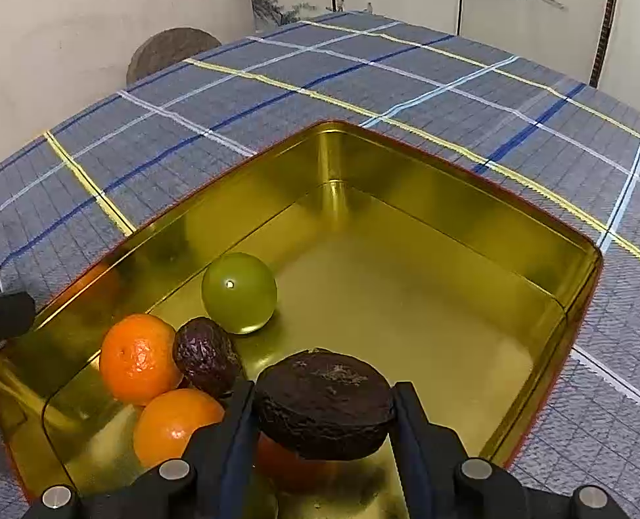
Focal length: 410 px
1. Estimate the distance between the camera and the surface at (x=211, y=252). I need it in centimeters.
Approx. 22.0cm.
2. Less than 8cm from the camera: is that where the surface at (x=29, y=439) is? (yes/no)
No.
3. For this image, determine the depth of the surface at (x=293, y=98). I need it in centimeters.
Approx. 37.3cm.
4. Who is nearer to the camera, the surface at (x=278, y=56) or the surface at (x=540, y=307)?
The surface at (x=540, y=307).
5. Which is further off, the surface at (x=577, y=71) or the surface at (x=140, y=357)?
The surface at (x=577, y=71).
6. Measure how far the surface at (x=29, y=439) and the surface at (x=211, y=252) are from each other. I need it in centimeters.
Approx. 13.8cm.
7. Between the surface at (x=278, y=56) and the surface at (x=577, y=71), what's the distance? I need it in centimeters.
Approx. 64.7cm.
